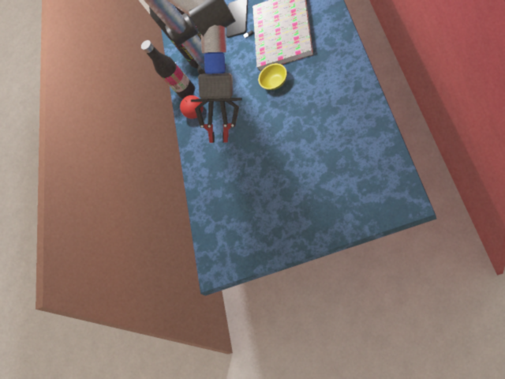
Query: What distance separates the phone located at (240,16) from the bottle located at (169,71)? Give it in metres.
Result: Estimated: 0.33 m.
Query: From this vantage point, how far off is the book located at (282,31)? Give it in metres.
Result: About 1.45 m from the camera.
Query: What's the distance from my viewpoint to the bowl located at (272,76)? Give it in metres.
Result: Depth: 1.42 m.
Query: What's the depth of the bottle located at (169,71) in this frame? Give it in metres.
Result: Depth: 1.42 m.
Query: How far off is the phone located at (240,16) from whoever took this picture? Give it in metres.
Result: It's roughly 1.57 m from the lens.
